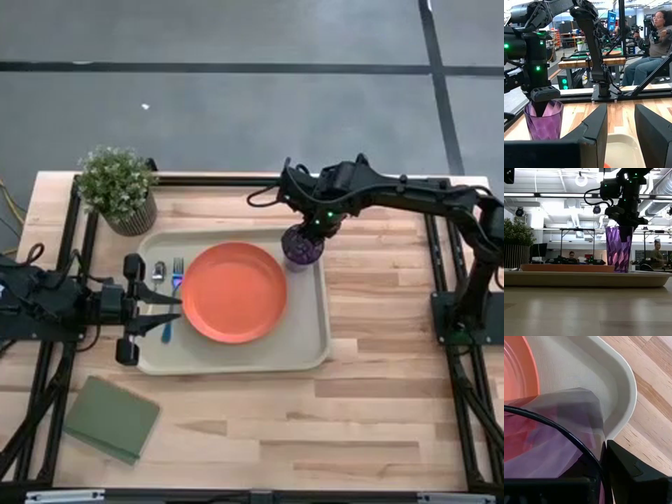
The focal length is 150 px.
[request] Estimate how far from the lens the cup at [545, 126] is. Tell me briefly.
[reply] Looks like 354 mm.
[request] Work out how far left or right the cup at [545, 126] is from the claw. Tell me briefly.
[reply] 164 mm to the left or so.
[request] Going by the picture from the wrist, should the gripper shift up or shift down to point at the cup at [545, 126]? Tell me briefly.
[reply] Down, in the camera frame.
